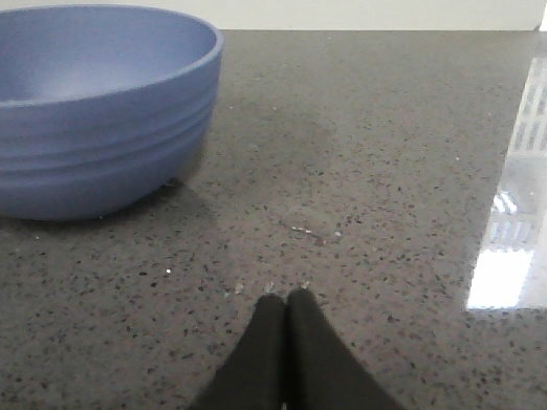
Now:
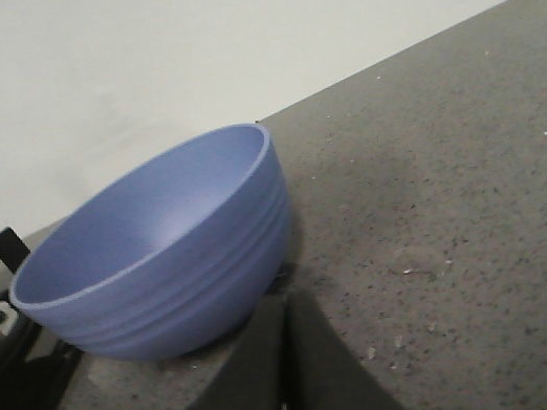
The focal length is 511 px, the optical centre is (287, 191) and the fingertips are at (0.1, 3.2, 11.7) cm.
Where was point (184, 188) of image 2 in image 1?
[97, 53]
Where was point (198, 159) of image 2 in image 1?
[126, 31]
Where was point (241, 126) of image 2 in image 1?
[191, 18]
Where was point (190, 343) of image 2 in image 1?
[44, 211]
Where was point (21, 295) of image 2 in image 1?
out of view
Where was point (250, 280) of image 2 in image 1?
[143, 174]
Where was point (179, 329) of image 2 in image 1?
[44, 190]
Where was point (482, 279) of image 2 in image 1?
[364, 260]
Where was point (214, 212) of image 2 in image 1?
[142, 84]
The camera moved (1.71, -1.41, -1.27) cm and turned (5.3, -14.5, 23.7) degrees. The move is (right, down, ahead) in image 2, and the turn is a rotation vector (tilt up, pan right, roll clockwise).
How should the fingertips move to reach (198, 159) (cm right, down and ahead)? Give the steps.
In image 1: (126, 31)
Lens distortion: small
Without the rotation = (126, 31) rotated by (-5.3, 14.5, -23.7) degrees = (222, 134)
Parallax in y = 134 - 159 = -25 px
Pixels from centre = 134 - 191 = -57 px
Depth = (focal length * move down - pixels from centre * move ahead) / parallax = (511 * (-1.41) - (-57) * (-1.27)) / (-25) = (-720.51 - 72.39) / (-25) = -792.9 / (-25) = 31.7 cm
Right of the camera = (x - centre x) * depth / focal length = (198 - 287) * 31.7 / 511 = -5.5 cm
Down from the camera = (y - centre y) * depth / focal length = (159 - 191) * 31.7 / 511 = -2.0 cm
From the fingertips = (right, down, depth) - fingertips = (-5.5, -2.0, 31.7) - (0.1, 3.2, 11.7) = (-5.6, -5.2, 20.0) cm
If I closed now, would that point be between the fingertips? no
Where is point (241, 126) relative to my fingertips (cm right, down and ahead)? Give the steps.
In image 1: (191, 18)
Lens distortion: small
Without the rotation = (191, 18) rotated by (-5.3, 14.5, -23.7) degrees = (270, 97)
Parallax in x = 270 - 241 = 29 px
Pixels from centre = 270 - 287 = -17 px
Depth = (focal length * move right - pixels from centre * move ahead) / parallax = (511 * 1.71 - (-17) * (-1.27)) / 29 = (873.81 - 21.59) / 29 = 852.22 / 29 = 29.4 cm
Right of the camera = (x - centre x) * depth / focal length = (241 - 287) * 29.4 / 511 = -2.6 cm
Down from the camera = (y - centre y) * depth / focal length = (126 - 191) * 29.4 / 511 = -3.7 cm
From the fingertips = (right, down, depth) - fingertips = (-2.6, -3.7, 29.4) - (0.1, 3.2, 11.7) = (-2.7, -6.9, 17.7) cm
If I closed now, would that point be between the fingertips? no
